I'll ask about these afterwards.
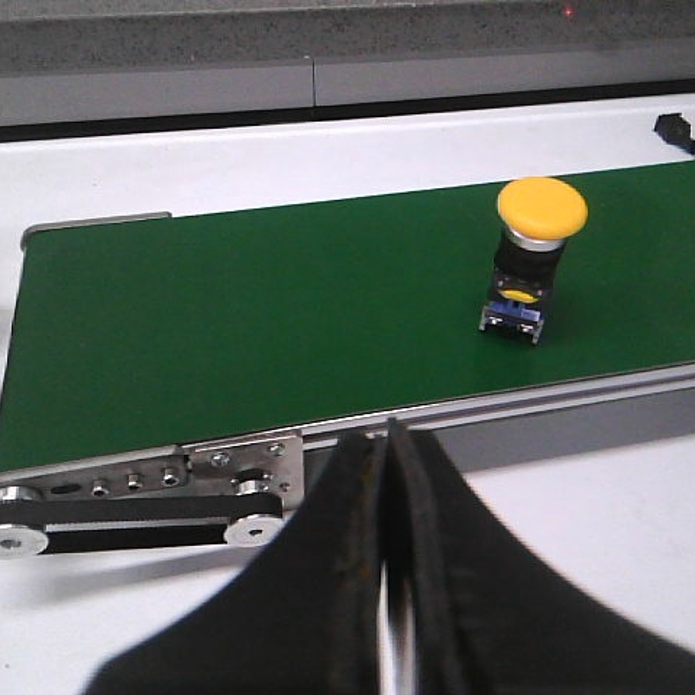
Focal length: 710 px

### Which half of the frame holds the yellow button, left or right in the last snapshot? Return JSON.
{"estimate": "right"}

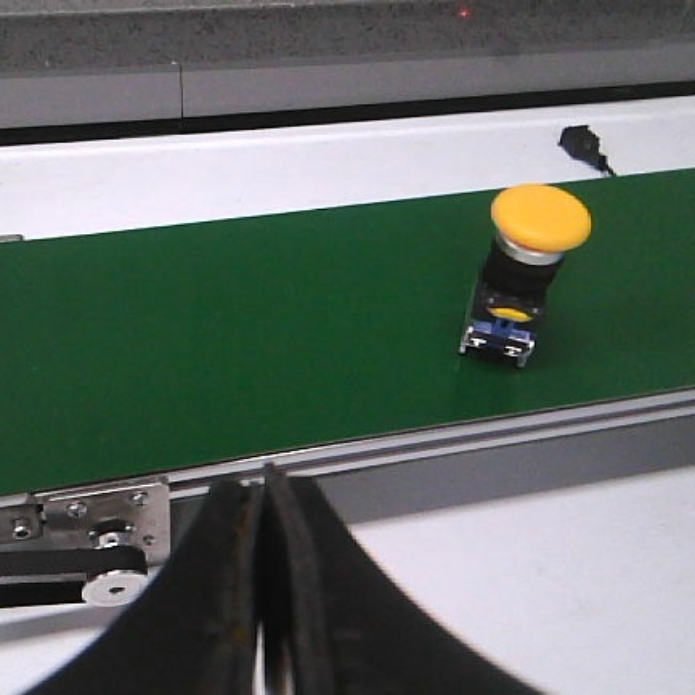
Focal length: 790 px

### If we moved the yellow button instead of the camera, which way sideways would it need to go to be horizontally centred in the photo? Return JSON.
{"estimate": "left"}

